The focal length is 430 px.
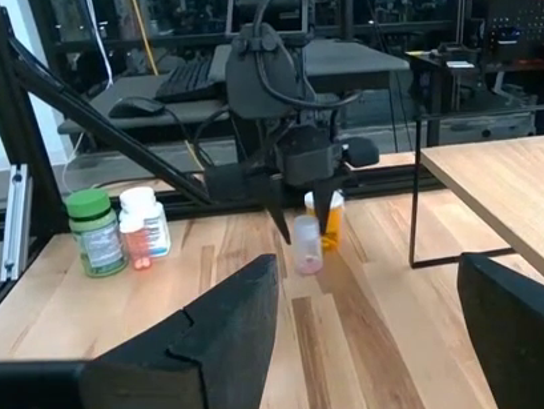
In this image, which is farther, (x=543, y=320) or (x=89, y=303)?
(x=89, y=303)

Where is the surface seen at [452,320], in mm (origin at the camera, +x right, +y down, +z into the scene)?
(175, 112, 398)

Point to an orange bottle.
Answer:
(333, 223)

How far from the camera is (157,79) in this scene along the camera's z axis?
4.290 ft

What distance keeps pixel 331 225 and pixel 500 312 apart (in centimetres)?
45.3

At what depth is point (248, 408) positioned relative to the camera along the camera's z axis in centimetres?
8.1

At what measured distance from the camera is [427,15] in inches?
126.71

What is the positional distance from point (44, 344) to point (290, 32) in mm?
369

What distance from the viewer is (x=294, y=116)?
1.369 ft

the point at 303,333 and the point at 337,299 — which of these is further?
the point at 337,299

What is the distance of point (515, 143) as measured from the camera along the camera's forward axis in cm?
40.8

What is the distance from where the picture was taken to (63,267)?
570mm

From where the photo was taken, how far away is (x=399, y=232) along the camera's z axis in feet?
1.82

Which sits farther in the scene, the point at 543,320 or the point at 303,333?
the point at 303,333

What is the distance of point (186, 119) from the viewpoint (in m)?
0.96

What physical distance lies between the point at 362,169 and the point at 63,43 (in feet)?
11.24

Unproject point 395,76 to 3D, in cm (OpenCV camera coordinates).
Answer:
(29.0, -29.9, 97.1)

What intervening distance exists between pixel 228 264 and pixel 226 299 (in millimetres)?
458
